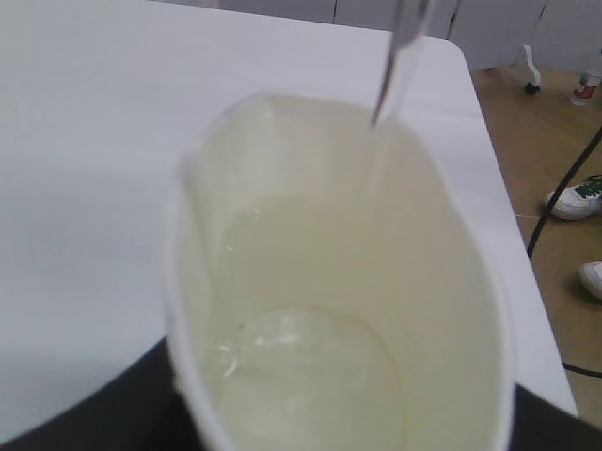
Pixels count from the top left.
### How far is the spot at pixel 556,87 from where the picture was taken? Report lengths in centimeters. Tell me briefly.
Looks like 182.3 cm.

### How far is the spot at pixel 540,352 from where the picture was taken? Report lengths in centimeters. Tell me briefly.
Looks like 22.2 cm.

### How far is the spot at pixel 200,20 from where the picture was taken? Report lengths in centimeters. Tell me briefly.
Looks like 44.3 cm.

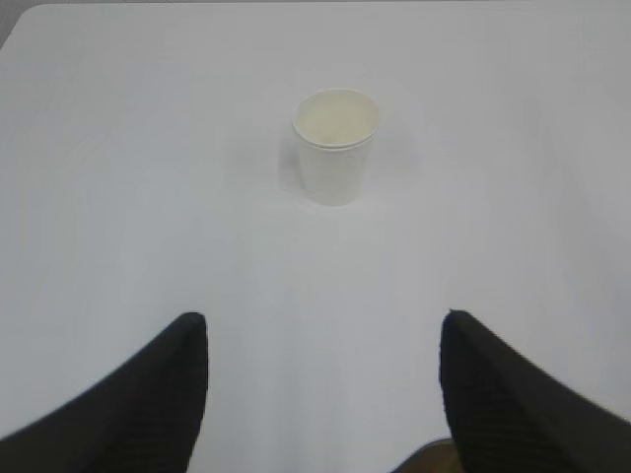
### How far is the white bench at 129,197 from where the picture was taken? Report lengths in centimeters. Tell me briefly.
Looks like 44.8 cm.

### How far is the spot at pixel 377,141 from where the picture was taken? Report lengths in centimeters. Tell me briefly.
Looks like 50.0 cm.

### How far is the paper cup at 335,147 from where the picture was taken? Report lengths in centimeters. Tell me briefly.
Looks like 38.1 cm.

